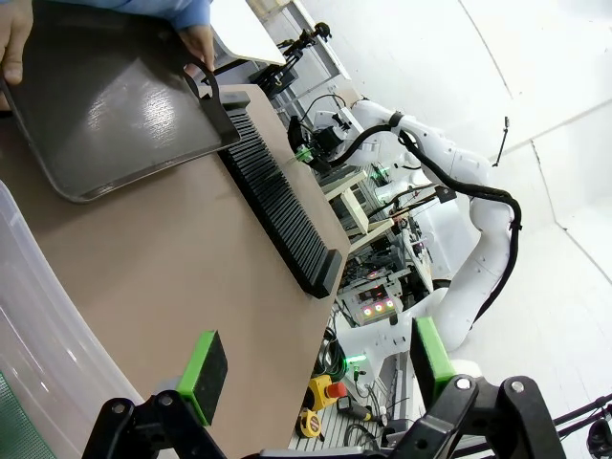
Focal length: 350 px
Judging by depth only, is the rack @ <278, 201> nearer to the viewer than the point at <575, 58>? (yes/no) yes
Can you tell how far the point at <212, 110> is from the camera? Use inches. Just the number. 22.8
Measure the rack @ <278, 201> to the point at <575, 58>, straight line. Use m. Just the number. 4.367
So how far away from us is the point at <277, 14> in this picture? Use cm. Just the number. 331.4
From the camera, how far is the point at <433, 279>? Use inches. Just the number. 112.3
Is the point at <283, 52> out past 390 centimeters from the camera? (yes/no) no
